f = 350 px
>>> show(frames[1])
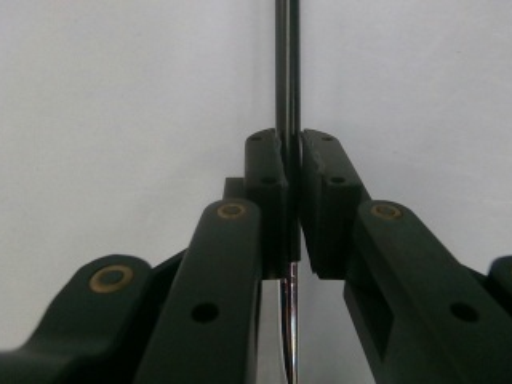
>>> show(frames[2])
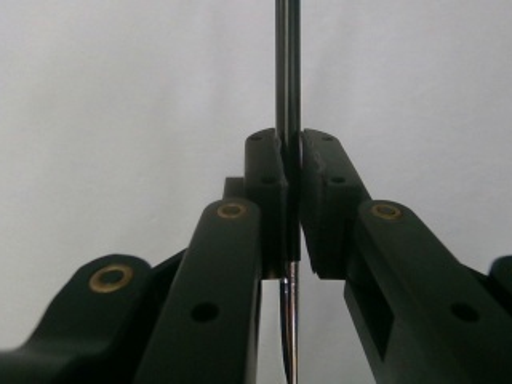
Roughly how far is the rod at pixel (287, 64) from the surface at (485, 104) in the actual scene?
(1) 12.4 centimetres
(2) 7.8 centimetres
(1)

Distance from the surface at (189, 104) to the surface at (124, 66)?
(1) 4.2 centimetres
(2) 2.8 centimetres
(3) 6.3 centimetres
(1)

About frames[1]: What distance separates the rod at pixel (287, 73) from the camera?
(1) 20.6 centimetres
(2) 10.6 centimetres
(2)

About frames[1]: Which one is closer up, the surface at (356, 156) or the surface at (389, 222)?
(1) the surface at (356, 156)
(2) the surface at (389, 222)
(2)

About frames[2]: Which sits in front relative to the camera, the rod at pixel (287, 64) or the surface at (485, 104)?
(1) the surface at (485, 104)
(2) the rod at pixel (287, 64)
(2)

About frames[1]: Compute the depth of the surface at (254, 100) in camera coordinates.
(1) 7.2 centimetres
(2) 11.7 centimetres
(2)

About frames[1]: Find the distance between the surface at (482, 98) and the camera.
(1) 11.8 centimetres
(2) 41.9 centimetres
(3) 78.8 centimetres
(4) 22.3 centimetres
(1)

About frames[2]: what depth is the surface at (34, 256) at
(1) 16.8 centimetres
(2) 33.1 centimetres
(1)

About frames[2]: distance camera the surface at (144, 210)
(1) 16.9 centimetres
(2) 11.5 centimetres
(1)

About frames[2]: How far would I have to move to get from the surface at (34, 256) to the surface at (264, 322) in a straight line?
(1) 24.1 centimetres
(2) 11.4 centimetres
(2)

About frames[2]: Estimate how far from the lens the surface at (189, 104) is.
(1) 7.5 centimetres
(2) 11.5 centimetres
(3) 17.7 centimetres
(3)

